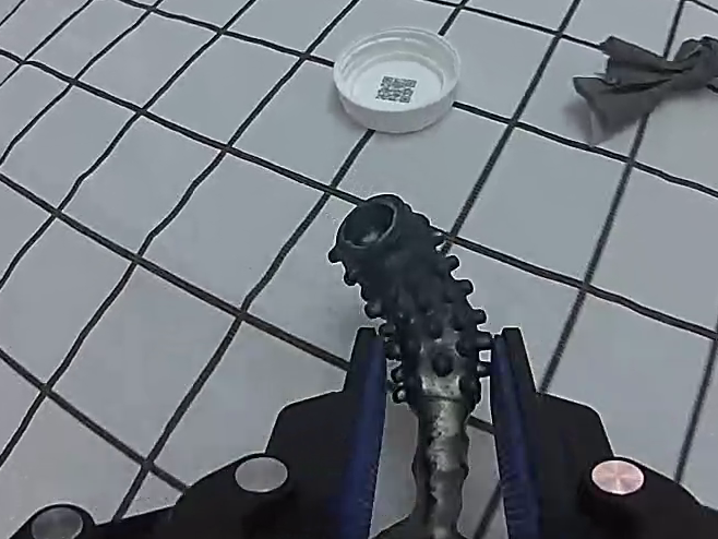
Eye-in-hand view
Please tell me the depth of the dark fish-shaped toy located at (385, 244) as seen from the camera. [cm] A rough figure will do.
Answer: About 13 cm.
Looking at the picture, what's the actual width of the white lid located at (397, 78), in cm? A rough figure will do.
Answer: That'd be about 4 cm.
